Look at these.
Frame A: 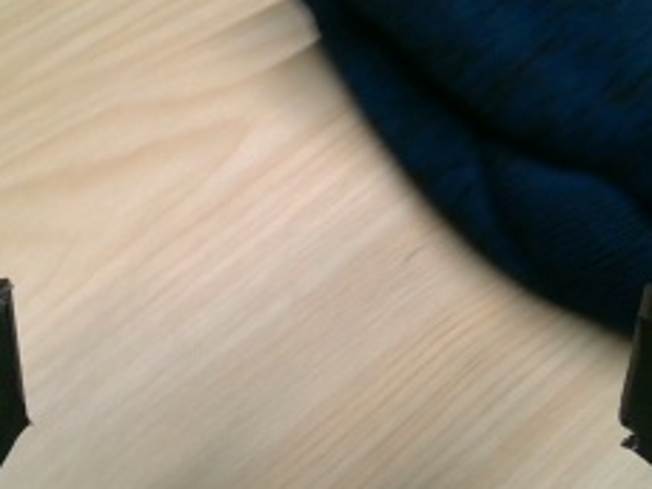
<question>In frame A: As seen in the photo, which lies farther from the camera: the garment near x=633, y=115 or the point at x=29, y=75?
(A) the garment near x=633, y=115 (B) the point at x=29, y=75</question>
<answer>B</answer>
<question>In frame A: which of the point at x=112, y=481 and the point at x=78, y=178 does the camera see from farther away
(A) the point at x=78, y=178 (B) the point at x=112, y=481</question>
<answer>A</answer>
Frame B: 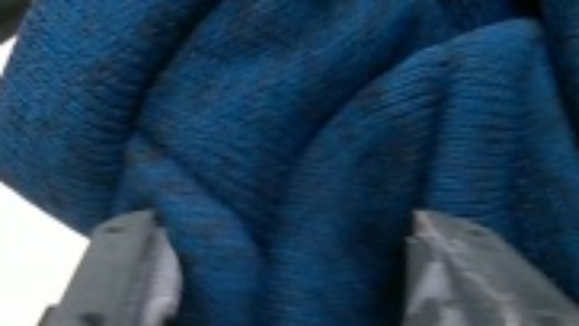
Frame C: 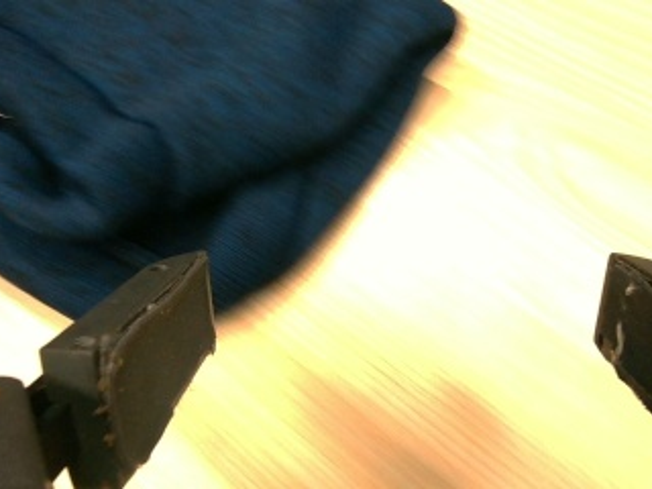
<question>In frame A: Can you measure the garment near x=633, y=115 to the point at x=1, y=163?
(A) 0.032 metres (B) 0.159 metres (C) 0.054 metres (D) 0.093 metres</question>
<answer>B</answer>
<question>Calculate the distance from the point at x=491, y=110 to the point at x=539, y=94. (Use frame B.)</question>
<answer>0.010 metres</answer>
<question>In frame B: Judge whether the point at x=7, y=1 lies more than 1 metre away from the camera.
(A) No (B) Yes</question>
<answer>B</answer>
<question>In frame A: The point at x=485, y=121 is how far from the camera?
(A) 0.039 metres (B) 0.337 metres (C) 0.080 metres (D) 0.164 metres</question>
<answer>D</answer>
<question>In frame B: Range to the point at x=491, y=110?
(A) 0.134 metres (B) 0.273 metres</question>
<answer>A</answer>
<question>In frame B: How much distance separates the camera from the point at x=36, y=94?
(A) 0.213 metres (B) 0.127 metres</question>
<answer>B</answer>
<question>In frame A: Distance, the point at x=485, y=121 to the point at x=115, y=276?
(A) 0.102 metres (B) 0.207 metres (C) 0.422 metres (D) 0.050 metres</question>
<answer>A</answer>
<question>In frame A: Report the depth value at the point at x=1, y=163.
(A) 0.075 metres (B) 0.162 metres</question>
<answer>B</answer>
